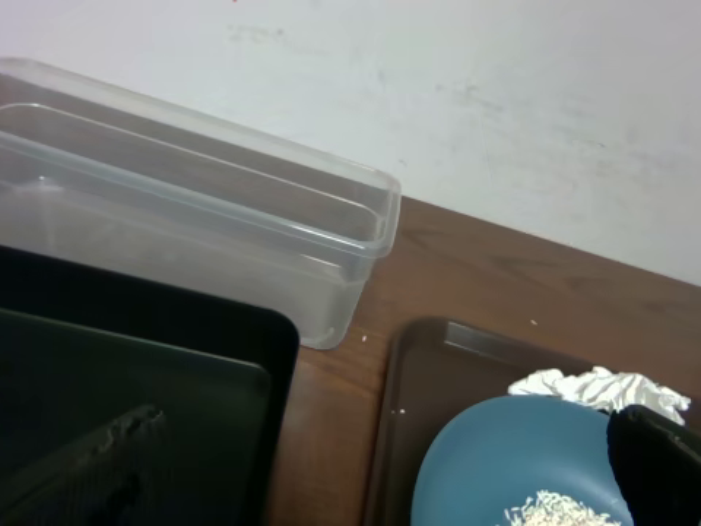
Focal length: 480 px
Camera-to-point at (285, 240) range?
a) 1126 mm
b) 166 mm
c) 594 mm
d) 314 mm
Answer: d) 314 mm
Camera-to-point at (634, 428) range?
a) 38 mm
b) 55 mm
c) 81 mm
d) 119 mm
Answer: c) 81 mm
Camera-to-point at (78, 32) range?
a) 228 mm
b) 569 mm
c) 360 mm
Answer: b) 569 mm
Camera-to-point at (199, 135) range?
a) 250 mm
b) 150 mm
c) 418 mm
Answer: c) 418 mm
Camera-to-point at (44, 197) range?
a) 564 mm
b) 924 mm
c) 210 mm
d) 344 mm
Answer: d) 344 mm
Camera-to-point at (108, 415) range?
a) 375 mm
b) 187 mm
c) 530 mm
d) 265 mm
Answer: d) 265 mm
Please estimate how far the point at (44, 197) lies from the point at (285, 240).
a) 333 mm
b) 175 mm
c) 635 mm
d) 1208 mm
Answer: b) 175 mm
